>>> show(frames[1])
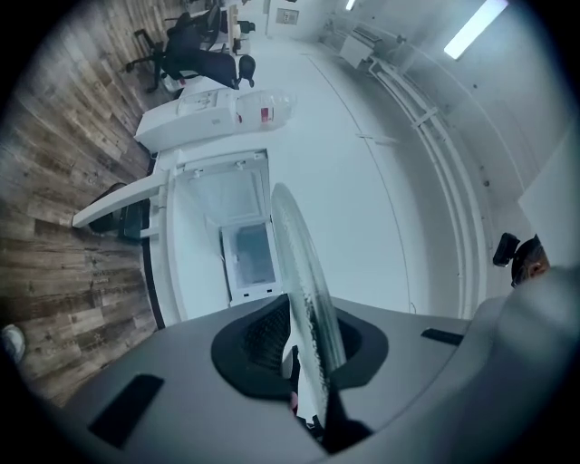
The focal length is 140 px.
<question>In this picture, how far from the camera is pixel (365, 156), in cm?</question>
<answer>122.7 centimeters</answer>
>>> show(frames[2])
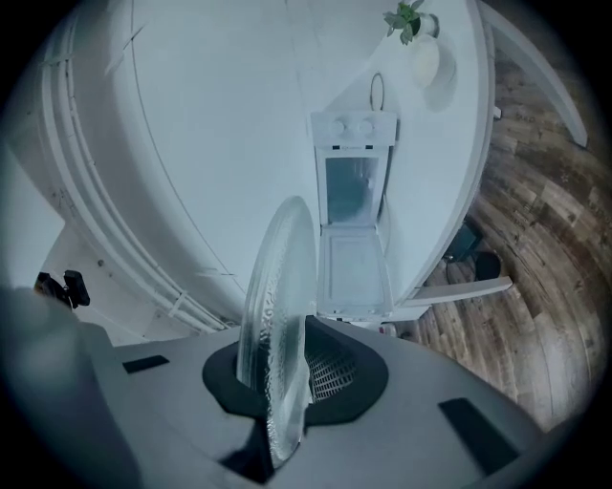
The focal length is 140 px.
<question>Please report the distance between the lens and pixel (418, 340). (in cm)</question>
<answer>106.0 centimeters</answer>
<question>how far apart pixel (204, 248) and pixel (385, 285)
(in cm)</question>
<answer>166.0 centimeters</answer>
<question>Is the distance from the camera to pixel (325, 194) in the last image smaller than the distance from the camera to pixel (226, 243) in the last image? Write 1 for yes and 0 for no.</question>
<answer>1</answer>
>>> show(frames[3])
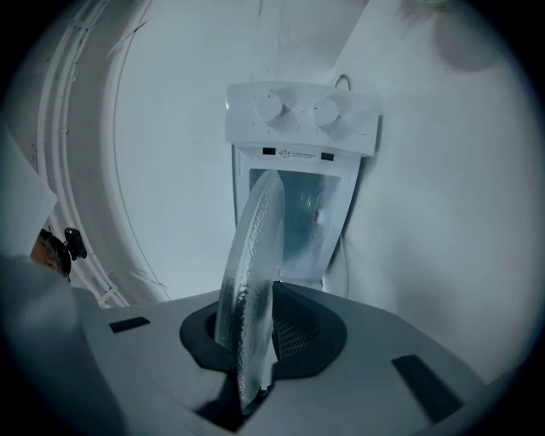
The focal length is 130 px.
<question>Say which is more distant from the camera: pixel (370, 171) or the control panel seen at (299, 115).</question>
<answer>Pixel (370, 171)</answer>
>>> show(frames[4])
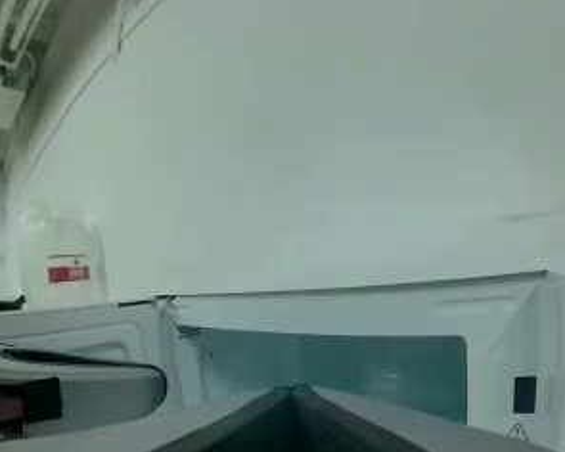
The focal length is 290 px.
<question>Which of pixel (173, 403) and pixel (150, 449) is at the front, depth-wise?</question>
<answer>Pixel (150, 449)</answer>
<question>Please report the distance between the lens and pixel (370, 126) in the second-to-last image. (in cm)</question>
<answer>13.7 centimeters</answer>
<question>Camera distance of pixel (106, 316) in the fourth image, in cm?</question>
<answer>25.8 centimeters</answer>
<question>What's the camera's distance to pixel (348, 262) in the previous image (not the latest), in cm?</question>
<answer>23.8 centimeters</answer>
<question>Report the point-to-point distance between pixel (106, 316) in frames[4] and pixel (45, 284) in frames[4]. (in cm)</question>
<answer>98.0 centimeters</answer>
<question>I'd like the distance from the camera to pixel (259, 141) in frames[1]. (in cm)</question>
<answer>102.7 centimeters</answer>
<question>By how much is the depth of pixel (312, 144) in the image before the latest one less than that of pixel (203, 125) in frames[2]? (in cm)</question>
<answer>41.6 centimeters</answer>
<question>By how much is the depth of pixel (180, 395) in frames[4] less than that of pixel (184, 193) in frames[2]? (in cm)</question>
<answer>63.1 centimeters</answer>
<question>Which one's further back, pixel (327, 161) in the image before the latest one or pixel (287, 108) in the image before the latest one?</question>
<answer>Pixel (327, 161) in the image before the latest one</answer>
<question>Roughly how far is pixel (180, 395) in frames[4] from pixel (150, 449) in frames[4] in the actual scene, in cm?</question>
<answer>28.5 centimeters</answer>
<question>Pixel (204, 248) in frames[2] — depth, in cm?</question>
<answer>138.2 centimeters</answer>
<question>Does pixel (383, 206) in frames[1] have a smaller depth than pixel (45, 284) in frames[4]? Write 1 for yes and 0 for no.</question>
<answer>0</answer>
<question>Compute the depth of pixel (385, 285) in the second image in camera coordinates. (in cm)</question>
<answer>41.9 centimeters</answer>
